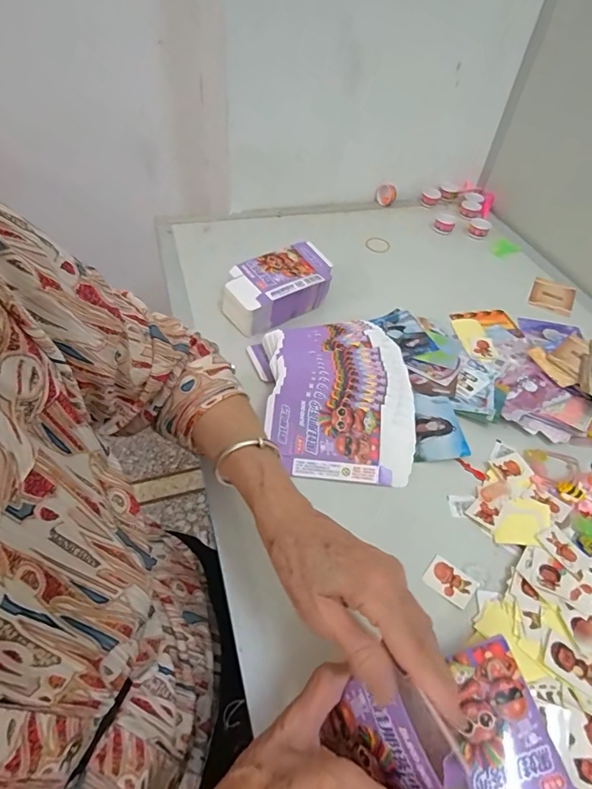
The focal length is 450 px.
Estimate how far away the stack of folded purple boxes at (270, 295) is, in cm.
60.6
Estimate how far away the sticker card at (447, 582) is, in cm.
39.0
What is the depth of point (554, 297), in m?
0.686
